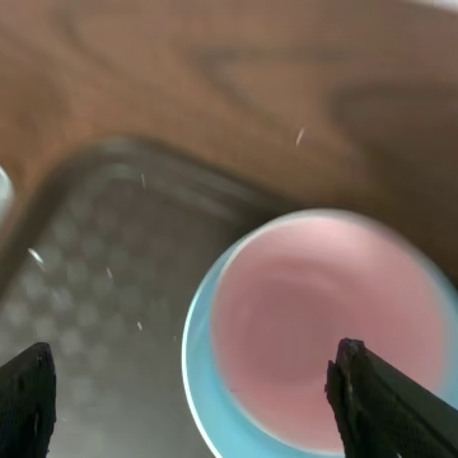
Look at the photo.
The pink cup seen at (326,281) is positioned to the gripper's right.
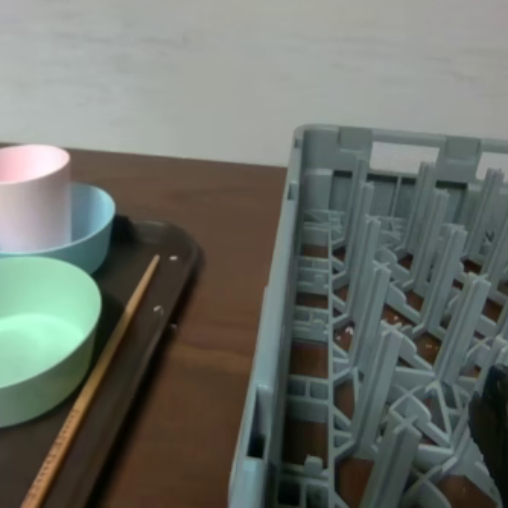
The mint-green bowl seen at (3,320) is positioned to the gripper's left.
